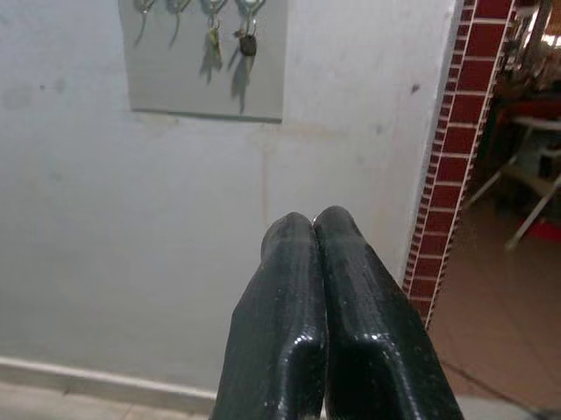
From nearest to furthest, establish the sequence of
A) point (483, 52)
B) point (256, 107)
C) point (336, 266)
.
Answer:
point (336, 266) → point (483, 52) → point (256, 107)

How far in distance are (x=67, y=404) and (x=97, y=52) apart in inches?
39.96

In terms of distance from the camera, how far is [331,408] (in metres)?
0.063

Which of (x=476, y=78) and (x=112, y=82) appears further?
(x=112, y=82)

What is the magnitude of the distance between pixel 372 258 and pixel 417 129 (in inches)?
24.83

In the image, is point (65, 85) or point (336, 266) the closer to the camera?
point (336, 266)

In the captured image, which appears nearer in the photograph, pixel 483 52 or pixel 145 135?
pixel 483 52

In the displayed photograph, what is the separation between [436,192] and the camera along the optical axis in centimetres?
64.9

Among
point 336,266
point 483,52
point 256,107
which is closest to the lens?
point 336,266

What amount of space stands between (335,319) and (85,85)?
81.0 centimetres

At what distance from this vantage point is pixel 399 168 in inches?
26.54

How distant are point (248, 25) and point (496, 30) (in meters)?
0.390

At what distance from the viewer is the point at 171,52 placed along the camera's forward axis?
649 mm

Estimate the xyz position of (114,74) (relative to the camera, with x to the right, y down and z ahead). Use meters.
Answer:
(-0.317, -0.259, 0.693)

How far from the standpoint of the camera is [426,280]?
72.7 cm

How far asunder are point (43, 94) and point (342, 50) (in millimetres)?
617

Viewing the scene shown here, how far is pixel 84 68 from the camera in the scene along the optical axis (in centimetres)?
70.2

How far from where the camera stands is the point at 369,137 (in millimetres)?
659

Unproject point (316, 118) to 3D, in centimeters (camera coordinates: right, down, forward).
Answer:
(7.3, -16.4, 65.8)

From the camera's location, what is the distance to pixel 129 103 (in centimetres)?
71.2

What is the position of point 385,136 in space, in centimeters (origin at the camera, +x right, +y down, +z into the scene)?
(19.8, -13.1, 65.4)

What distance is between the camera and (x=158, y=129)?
724mm

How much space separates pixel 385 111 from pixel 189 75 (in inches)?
14.33
